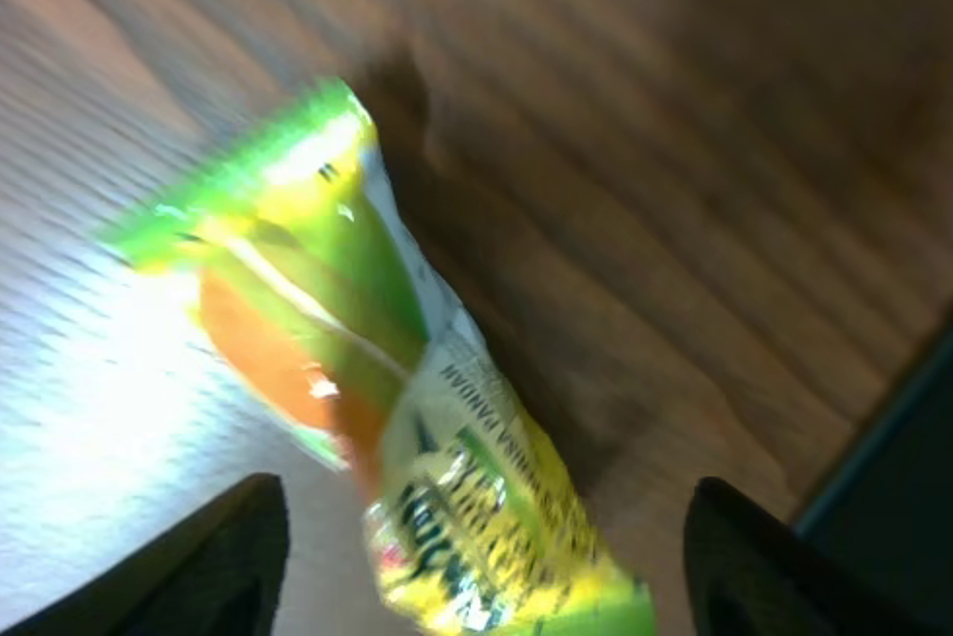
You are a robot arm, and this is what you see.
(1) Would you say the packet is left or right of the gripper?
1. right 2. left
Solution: 2
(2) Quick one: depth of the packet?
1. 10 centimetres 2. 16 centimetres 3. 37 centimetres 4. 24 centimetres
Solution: 1
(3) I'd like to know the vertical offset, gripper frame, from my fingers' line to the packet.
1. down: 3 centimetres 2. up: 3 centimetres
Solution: 2
